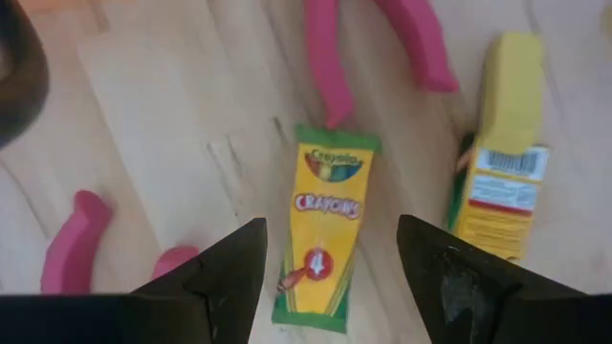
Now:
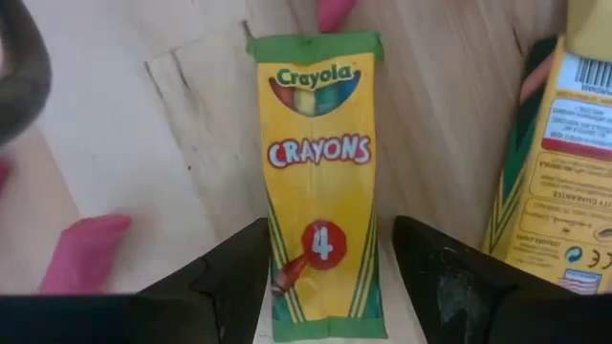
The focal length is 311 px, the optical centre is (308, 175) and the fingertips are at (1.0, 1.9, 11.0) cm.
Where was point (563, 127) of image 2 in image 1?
[481, 192]
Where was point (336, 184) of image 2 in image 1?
[333, 228]
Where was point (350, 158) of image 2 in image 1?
[346, 214]
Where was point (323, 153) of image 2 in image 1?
[330, 206]
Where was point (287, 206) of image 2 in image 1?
[300, 235]
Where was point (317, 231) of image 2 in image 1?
[316, 255]
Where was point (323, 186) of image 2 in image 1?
[325, 227]
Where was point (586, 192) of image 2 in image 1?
[496, 233]
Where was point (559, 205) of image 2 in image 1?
[480, 242]
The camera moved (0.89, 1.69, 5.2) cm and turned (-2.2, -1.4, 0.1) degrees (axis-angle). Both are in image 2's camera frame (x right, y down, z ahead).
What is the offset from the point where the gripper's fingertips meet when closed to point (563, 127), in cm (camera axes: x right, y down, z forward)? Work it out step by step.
Same point in image 1: (481, 192)
Lens distortion: small
With the camera's turn undone = (481, 192) rotated by (2.2, 1.4, -0.1) degrees = (491, 180)
Disparity in x = 491 − 563 = -72 px
Pixels from centre = 491 − 308 = 183 px
Depth = (focal length × move right − pixels from centre × move ahead) / disparity = (311 × 0.89 − 183 × 5.2) / (-72) = (276.79 − 951.6) / (-72) = -674.81 / (-72) = 9.4 cm
Right of the camera = (x − centre x) × depth / focal length = (563 − 308) × 9.4 / 311 = 7.7 cm
Down from the camera = (y − centre y) × depth / focal length = (127 − 175) × 9.4 / 311 = -1.5 cm
From the fingertips = (right, down, depth) − fingertips = (7.7, -1.5, 9.4) − (1.0, 1.9, 11.0) = (6.7, -3.4, -1.6) cm
Between the fingers? no
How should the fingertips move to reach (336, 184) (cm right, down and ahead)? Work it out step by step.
Same point in image 1: (333, 228)
Lens distortion: small
With the camera's turn undone = (333, 228) rotated by (2.2, 1.4, -0.1) degrees = (341, 216)
Disparity in y = 216 − 184 = 32 px
Pixels from centre = 216 − 175 = 41 px
Depth = (focal length × move down − pixels from centre × move ahead) / disparity = (311 × 1.69 − 41 × 5.2) / 32 = (525.59 − 213.2) / 32 = 312.39 / 32 = 9.8 cm
Right of the camera = (x − centre x) × depth / focal length = (336 − 308) × 9.8 / 311 = 0.9 cm
Down from the camera = (y − centre y) × depth / focal length = (184 − 175) × 9.8 / 311 = 0.3 cm
From the fingertips = (right, down, depth) − fingertips = (0.9, 0.3, 9.8) − (1.0, 1.9, 11.0) = (-0.1, -1.6, -1.2) cm
Between the fingers? no
